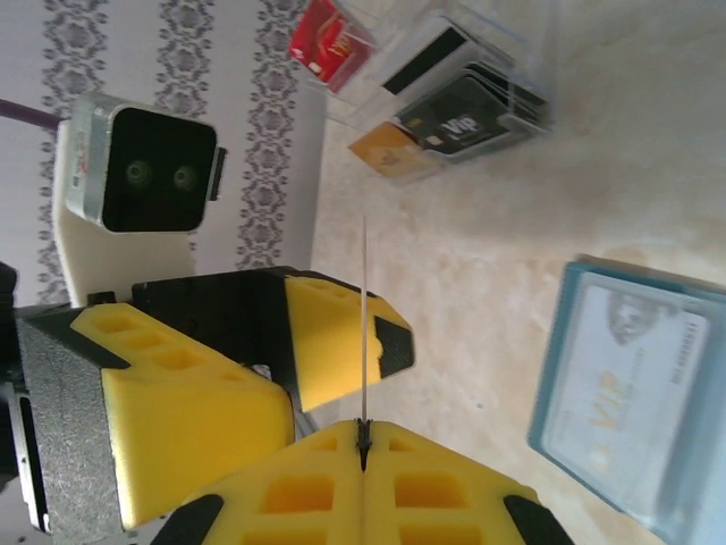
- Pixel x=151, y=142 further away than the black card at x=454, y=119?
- no
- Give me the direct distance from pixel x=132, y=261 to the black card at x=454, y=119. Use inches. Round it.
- I'd say 8 in.
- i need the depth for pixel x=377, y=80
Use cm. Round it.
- 30 cm.
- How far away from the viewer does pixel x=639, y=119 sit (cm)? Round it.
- About 20 cm from the camera.
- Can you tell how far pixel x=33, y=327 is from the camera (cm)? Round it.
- 10 cm, roughly.
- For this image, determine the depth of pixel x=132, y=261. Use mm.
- Close to 165 mm.
